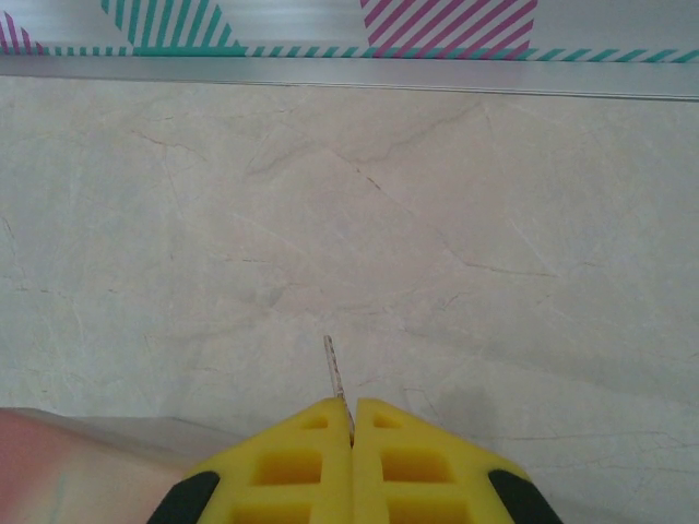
Input: i need the depth for pixel (x=221, y=193)
No need to be exact. Write numbers in words.
Output: Nine inches
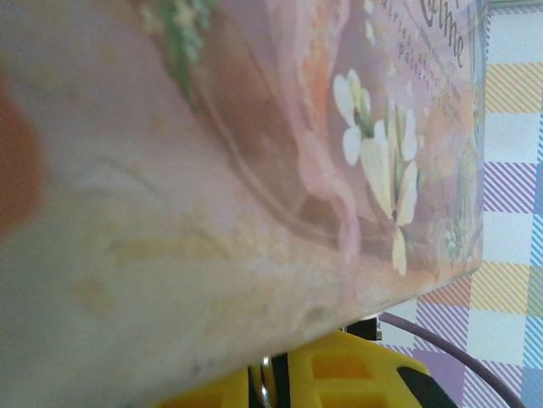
Input: i need the depth for pixel (x=468, y=285)
No need to be exact. Write numbers in words.
Output: Twenty-three inches
